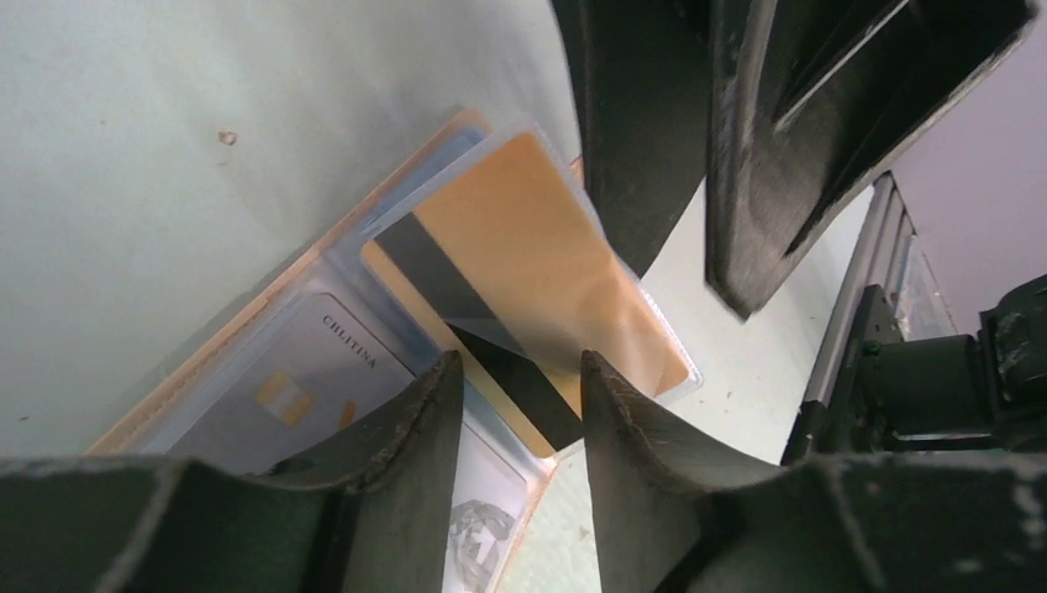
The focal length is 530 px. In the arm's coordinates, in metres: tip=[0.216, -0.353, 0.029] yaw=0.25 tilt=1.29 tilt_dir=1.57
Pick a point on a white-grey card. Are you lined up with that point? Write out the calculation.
White-grey card: at (325, 373)
Where the gripper would land if it went straight down: (520, 361)
Gap right in the picture ≈ -0.046 m
Gap up in the picture ≈ -0.006 m
Picture right, in the arm's axes = (cos(yaw), sin(yaw)) = (cos(0.25), sin(0.25)) = (0.969, 0.247)
Picture up, in the arm's axes = (-sin(yaw), cos(yaw)) = (-0.247, 0.969)
Move = gap right × picture right + gap up × picture up = -0.046 × (0.969, 0.247) + (-0.006) × (-0.247, 0.969) = (-0.043, -0.017) m
Goal = tip + move = (0.216, -0.353) + (-0.043, -0.017) = (0.173, -0.370) m
Length of the move = √((-0.043)² + (-0.017)²) = 0.046 m
Lined up (within 0.02 m)? 0.046 ≥ 0.02, so no
